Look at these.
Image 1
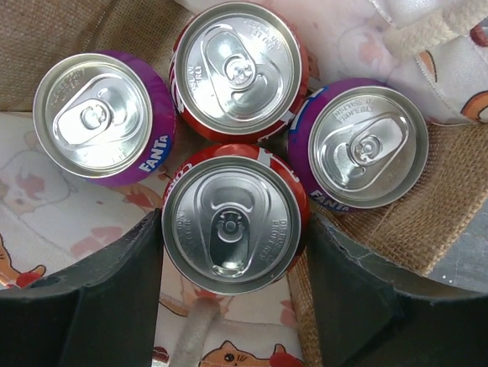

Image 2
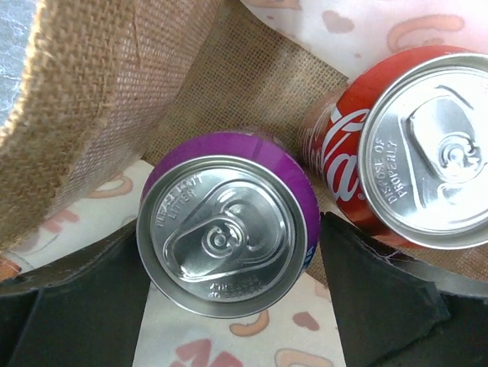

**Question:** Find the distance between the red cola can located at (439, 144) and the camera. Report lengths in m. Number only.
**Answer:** 0.091

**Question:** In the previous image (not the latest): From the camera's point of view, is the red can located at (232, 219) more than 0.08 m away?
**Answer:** Yes

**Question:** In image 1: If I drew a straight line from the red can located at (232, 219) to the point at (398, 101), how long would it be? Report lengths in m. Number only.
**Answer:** 0.086

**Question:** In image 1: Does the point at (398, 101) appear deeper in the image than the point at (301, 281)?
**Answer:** No

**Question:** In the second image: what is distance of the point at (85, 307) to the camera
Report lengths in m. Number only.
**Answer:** 0.080

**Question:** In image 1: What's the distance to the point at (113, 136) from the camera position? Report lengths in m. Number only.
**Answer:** 0.137

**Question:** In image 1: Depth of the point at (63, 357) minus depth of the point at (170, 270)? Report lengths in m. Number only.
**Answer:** -0.093

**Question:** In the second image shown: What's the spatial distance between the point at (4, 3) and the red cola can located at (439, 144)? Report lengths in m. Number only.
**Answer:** 0.254

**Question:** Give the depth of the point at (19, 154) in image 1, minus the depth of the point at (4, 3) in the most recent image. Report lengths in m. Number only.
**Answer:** -0.045

